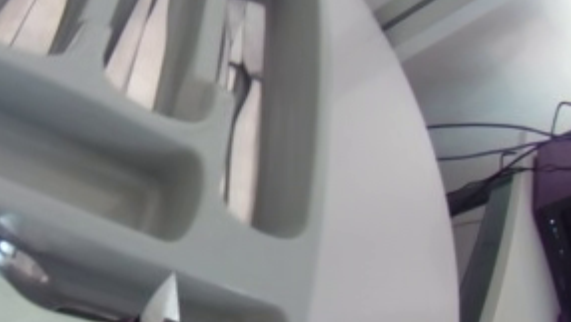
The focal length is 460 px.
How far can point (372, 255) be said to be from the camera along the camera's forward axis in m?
0.33

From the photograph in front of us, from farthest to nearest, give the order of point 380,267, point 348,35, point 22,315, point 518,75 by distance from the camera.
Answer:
point 518,75, point 348,35, point 380,267, point 22,315

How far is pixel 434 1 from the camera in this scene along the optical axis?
19.18 inches

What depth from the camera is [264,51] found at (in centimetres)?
31.1

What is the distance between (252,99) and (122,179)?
0.391 feet

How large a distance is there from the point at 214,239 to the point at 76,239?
5.8 cm

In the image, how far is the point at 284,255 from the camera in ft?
0.68

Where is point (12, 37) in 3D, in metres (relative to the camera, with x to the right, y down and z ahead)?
(-0.127, -0.064, 0.185)

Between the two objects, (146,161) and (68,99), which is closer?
(68,99)

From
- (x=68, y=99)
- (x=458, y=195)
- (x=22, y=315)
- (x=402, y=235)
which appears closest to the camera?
(x=22, y=315)

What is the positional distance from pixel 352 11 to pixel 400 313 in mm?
305

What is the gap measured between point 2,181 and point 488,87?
1.02 meters

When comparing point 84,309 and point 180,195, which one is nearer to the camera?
point 84,309

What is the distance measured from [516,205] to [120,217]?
716mm

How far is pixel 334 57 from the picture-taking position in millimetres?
399

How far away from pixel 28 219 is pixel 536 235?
33.54 inches

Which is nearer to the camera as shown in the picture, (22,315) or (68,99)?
(22,315)

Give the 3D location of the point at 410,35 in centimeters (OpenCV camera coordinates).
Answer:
(15.3, -14.6, 51.0)

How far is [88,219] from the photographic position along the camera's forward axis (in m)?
0.15

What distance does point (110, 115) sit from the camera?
16.4cm

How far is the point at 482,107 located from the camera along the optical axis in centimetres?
101.1

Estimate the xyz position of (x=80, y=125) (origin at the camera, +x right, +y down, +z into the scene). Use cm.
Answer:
(-7.9, -1.5, 16.5)

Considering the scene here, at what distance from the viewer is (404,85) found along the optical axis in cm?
48.6
